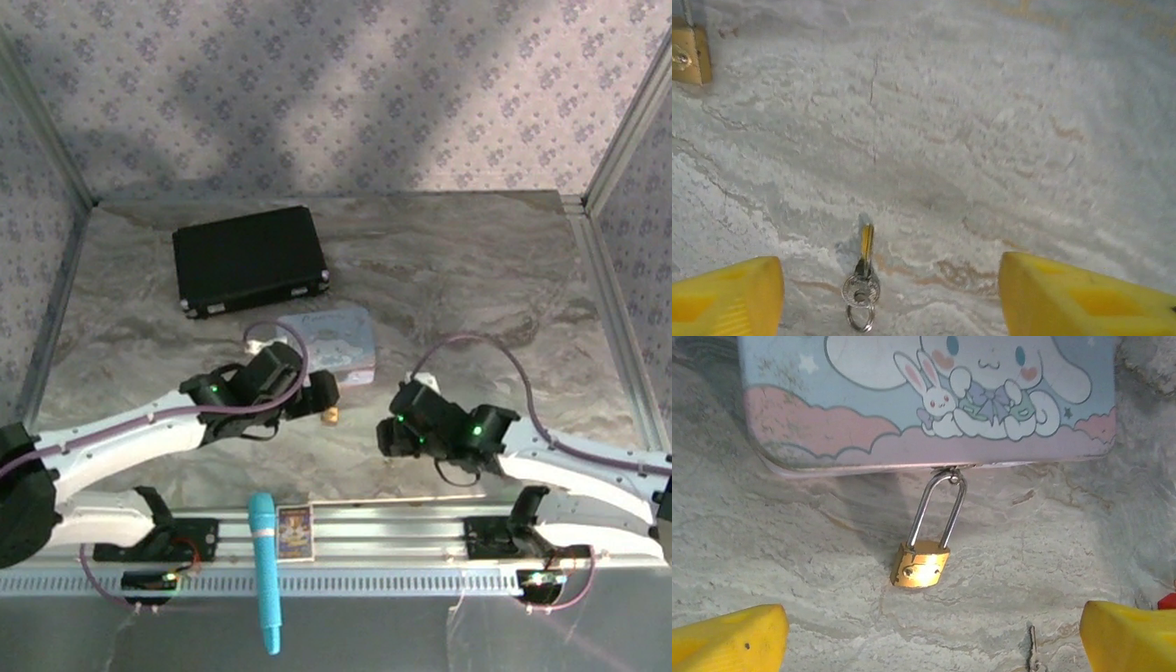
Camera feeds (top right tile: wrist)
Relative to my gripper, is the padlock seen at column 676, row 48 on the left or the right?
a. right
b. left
b
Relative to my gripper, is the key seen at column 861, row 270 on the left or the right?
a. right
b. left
b
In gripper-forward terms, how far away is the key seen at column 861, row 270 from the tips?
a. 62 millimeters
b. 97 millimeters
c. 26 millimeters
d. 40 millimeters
d
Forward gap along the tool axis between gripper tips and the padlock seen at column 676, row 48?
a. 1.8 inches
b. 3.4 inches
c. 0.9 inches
b
